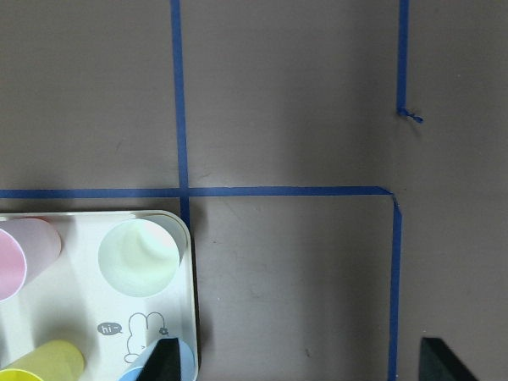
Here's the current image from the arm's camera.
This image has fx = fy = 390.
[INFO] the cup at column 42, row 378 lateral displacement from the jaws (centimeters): left: 23.8
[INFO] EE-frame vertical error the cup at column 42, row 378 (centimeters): down: 13.6
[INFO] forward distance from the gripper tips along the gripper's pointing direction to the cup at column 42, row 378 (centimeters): 20.4
